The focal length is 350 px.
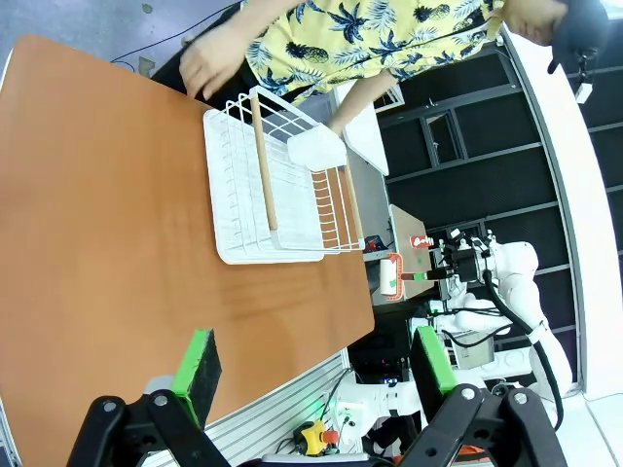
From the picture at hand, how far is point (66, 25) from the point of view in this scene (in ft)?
3.677

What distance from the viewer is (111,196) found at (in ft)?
1.441

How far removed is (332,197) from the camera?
1170 mm

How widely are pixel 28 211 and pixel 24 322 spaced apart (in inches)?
5.10

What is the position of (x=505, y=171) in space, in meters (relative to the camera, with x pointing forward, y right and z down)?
(3.541, 2.205, -0.760)

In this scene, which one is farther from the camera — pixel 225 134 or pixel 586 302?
pixel 586 302

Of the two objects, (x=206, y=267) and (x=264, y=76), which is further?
(x=264, y=76)

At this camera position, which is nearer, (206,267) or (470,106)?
(206,267)

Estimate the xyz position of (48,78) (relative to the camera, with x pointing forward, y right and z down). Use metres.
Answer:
(0.353, -0.363, -0.221)

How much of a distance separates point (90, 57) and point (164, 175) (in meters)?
0.236

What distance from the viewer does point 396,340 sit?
2.346 metres

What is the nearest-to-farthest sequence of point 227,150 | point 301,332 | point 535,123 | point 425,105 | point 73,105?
point 73,105 → point 227,150 → point 301,332 → point 535,123 → point 425,105

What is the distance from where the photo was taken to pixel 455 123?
3.779 m

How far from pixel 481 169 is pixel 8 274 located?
13.652ft

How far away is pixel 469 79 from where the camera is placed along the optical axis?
367.1 cm

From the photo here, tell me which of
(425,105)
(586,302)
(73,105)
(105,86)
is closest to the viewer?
(73,105)

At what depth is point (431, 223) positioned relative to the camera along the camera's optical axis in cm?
393.0

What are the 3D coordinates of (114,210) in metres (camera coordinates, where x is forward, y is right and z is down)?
(0.441, -0.276, -0.039)

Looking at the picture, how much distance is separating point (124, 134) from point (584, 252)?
4043 mm

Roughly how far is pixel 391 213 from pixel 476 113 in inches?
95.23

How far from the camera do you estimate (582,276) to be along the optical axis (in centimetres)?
295.1

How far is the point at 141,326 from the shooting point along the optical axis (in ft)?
1.453

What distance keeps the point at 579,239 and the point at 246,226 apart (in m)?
3.734
